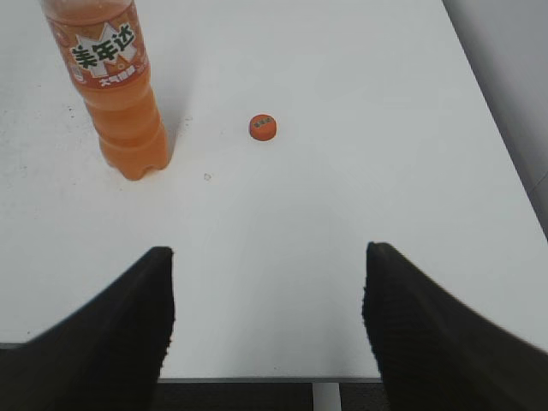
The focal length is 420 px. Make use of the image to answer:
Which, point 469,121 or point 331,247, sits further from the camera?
point 469,121

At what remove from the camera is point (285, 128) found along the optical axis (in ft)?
1.479

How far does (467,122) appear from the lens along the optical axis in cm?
46.2

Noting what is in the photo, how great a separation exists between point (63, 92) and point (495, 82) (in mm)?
509

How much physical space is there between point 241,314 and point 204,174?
146 millimetres

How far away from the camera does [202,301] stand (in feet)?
1.101

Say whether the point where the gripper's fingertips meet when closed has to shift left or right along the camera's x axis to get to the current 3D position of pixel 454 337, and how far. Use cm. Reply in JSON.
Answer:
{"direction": "right", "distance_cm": 3.2}

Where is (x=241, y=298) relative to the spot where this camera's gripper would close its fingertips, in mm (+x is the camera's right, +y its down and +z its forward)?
(-27, 62, 217)

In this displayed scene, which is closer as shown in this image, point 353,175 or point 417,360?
point 417,360

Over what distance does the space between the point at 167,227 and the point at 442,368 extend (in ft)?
1.070

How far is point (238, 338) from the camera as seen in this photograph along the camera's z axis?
32.0 cm

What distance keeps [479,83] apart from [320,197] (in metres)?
0.304

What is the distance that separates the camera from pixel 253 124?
0.430 m

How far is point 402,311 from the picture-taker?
93 mm

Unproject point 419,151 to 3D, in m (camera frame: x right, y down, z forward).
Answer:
(0.149, -0.039, 0.436)

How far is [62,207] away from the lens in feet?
1.254

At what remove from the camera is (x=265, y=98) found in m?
0.477

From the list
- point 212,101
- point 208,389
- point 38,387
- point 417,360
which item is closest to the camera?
point 38,387

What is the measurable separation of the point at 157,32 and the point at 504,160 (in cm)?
43.5

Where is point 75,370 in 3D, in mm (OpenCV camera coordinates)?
(-31, 28, 65)

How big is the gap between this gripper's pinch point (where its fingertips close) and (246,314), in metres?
0.223

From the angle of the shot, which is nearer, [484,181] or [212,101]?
[484,181]

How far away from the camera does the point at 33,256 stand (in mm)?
353

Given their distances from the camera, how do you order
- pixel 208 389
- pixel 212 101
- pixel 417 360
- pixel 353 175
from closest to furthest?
pixel 417 360
pixel 208 389
pixel 353 175
pixel 212 101

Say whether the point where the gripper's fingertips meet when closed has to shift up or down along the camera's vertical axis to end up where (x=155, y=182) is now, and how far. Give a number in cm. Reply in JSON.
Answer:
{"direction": "up", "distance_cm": 3.2}

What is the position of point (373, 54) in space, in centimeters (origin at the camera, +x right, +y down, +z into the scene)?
(12.2, -16.9, 52.9)
